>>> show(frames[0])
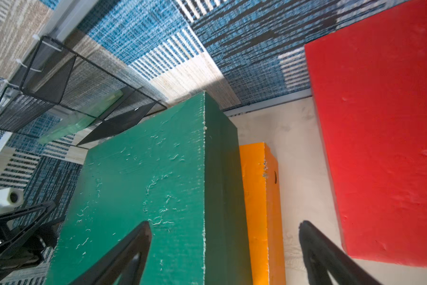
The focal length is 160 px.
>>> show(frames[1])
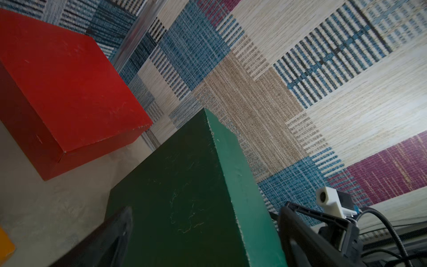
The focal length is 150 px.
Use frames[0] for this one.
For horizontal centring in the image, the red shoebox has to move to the left.
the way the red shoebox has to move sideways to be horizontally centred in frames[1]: right.
